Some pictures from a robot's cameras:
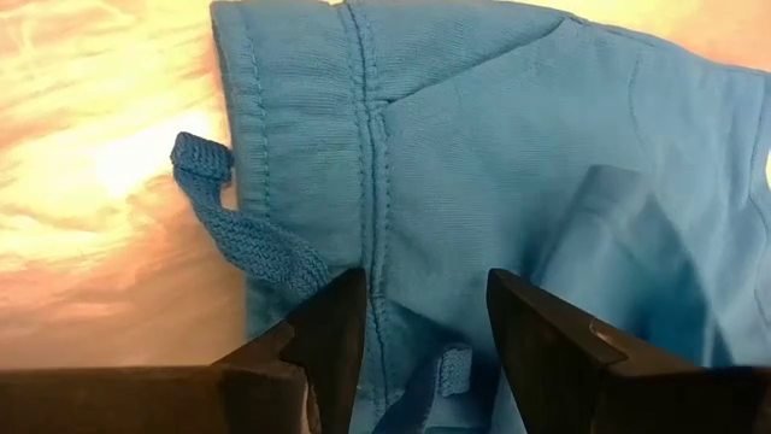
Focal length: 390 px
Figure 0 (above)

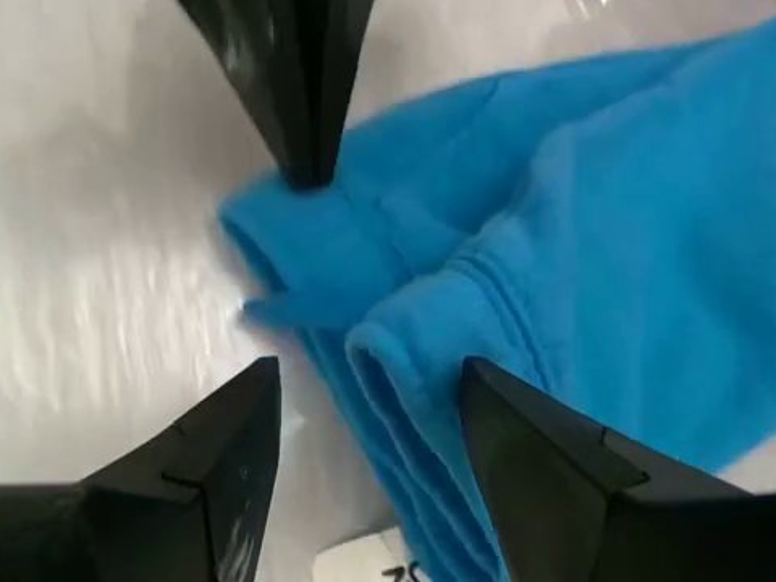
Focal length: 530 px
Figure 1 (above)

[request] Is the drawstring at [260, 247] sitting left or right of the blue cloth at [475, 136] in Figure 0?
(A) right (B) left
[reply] (B) left
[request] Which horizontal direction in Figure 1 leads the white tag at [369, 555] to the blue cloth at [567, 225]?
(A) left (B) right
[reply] (B) right
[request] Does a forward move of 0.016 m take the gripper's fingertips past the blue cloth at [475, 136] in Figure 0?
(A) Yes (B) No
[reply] (B) No
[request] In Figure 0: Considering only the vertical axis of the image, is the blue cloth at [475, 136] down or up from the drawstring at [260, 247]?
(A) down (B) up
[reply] (B) up
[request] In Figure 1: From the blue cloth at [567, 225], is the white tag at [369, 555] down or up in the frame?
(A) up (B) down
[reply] (B) down
